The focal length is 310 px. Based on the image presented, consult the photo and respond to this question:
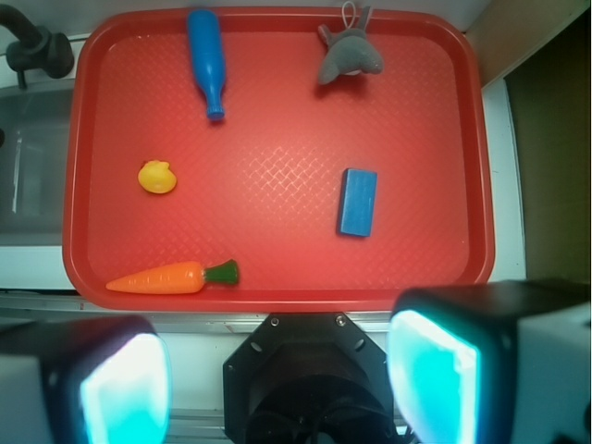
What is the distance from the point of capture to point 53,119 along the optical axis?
0.31 metres

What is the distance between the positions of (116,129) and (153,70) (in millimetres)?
72

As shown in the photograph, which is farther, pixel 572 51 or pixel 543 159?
pixel 543 159

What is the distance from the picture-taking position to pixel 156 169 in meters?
0.27

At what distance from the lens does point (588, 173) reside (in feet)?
0.75

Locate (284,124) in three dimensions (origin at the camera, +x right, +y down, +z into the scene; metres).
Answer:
(0.003, -0.102, 0.303)

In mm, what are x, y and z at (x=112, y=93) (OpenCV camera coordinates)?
(-174, -137, 303)

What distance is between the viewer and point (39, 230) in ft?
0.98

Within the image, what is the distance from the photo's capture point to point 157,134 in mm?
300

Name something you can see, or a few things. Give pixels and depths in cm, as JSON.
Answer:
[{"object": "duck", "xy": [157, 177], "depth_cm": 27.5}]

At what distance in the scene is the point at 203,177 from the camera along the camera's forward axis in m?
0.30

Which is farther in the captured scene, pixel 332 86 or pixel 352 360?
pixel 332 86

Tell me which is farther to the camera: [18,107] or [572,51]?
[18,107]

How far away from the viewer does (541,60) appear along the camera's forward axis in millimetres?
265

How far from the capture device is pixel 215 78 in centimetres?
27.8

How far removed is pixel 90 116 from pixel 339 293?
0.995 ft

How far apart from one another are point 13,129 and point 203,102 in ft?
0.72

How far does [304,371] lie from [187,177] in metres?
0.20
